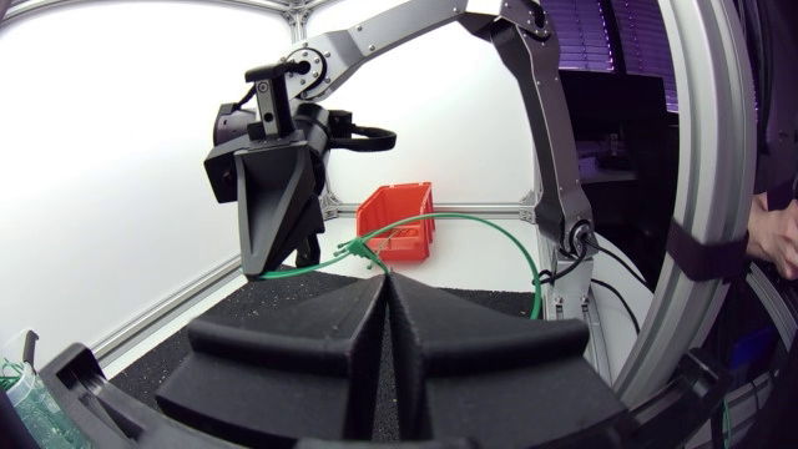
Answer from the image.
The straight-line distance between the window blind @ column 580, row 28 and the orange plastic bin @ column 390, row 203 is 97.8 inches.
